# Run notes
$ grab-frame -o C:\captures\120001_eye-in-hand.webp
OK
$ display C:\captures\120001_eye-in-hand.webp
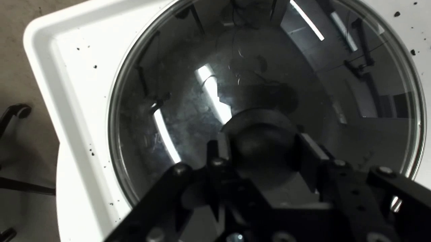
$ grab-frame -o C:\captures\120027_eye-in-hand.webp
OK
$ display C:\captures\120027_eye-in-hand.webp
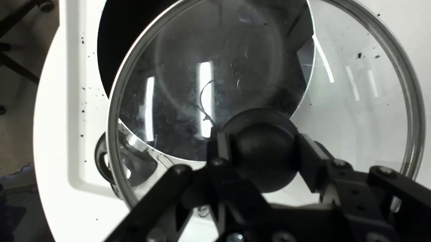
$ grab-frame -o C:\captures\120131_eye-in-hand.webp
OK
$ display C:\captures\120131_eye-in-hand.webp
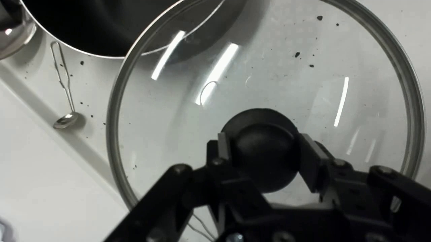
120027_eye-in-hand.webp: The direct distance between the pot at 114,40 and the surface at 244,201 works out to 26.8 cm.
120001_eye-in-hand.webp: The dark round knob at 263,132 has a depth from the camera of 15.7 cm.
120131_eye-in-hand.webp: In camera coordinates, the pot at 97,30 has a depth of 32.3 cm.
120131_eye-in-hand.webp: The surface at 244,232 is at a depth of 8.1 cm.
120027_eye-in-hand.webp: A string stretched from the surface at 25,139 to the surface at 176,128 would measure 167.7 cm.
